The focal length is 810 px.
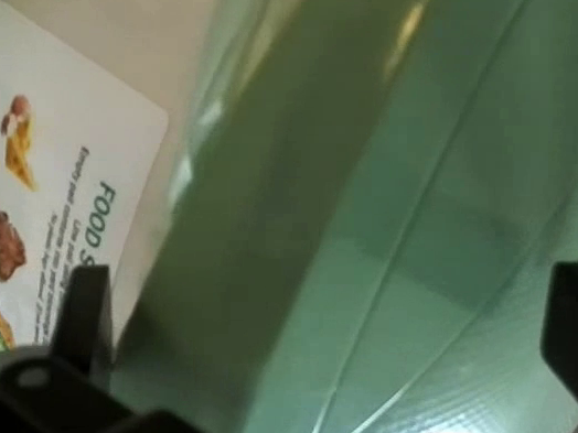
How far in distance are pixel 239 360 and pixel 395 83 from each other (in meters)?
0.05

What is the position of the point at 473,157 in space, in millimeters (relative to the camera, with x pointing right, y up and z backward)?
(30, 10, -137)

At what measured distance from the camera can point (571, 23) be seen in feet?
0.45

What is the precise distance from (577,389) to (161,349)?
3.02 inches

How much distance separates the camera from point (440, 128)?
0.13m

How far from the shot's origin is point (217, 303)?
0.14m

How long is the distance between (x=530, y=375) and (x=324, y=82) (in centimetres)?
9.4

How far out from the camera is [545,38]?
133 millimetres

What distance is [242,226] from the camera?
13.3 cm

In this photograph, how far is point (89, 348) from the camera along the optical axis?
125 mm

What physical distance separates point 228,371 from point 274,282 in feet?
0.06

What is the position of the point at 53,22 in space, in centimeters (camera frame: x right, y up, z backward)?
(-5.3, 4.4, -17.7)

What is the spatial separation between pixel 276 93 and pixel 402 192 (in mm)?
26

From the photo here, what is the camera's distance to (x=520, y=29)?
129mm

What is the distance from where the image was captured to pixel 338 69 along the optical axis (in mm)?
126

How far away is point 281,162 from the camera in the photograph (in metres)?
0.13

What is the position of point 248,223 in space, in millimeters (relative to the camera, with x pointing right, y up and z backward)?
(-7, -1, -133)
